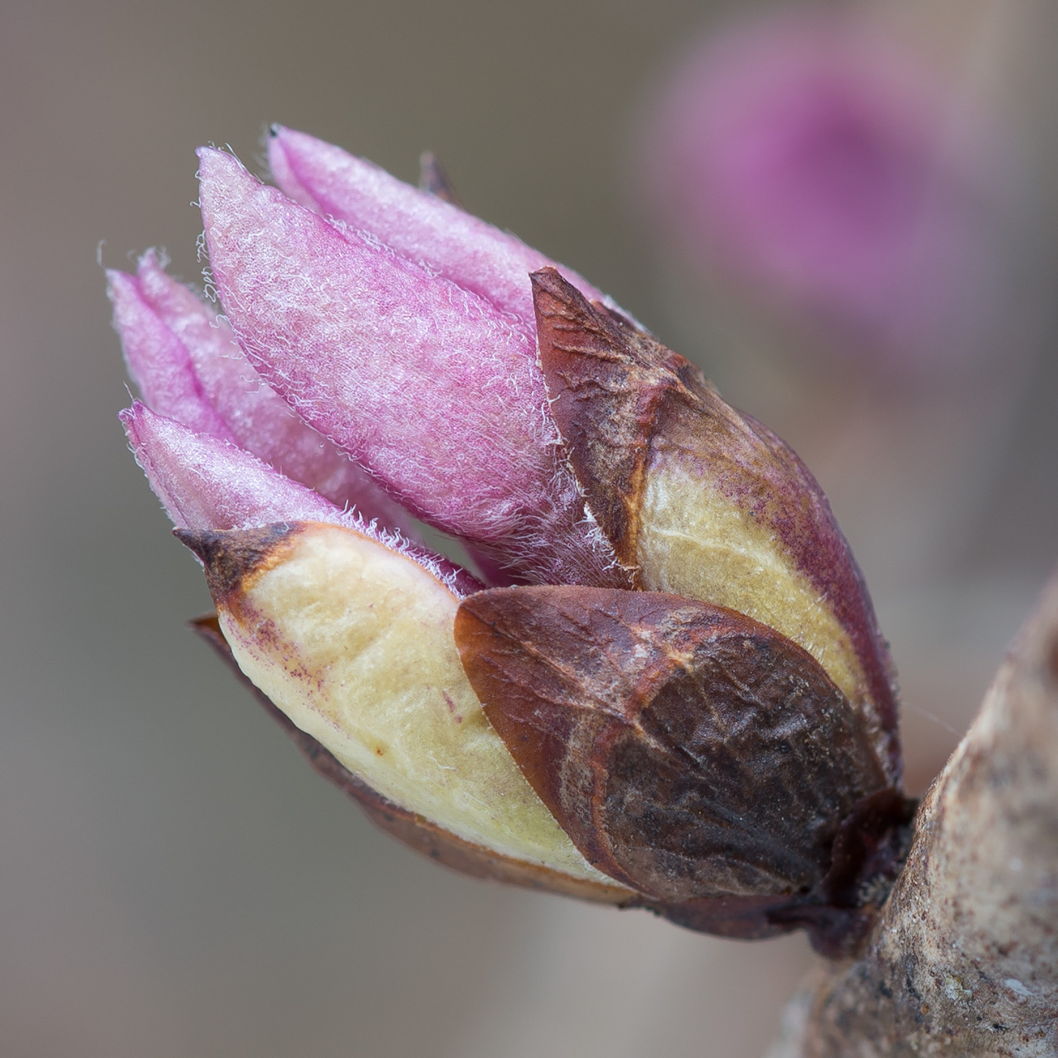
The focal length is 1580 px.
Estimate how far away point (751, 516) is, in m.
0.019
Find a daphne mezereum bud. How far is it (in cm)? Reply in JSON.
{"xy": [578, 528], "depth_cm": 1.9}
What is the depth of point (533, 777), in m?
0.018
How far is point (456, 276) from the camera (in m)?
0.020
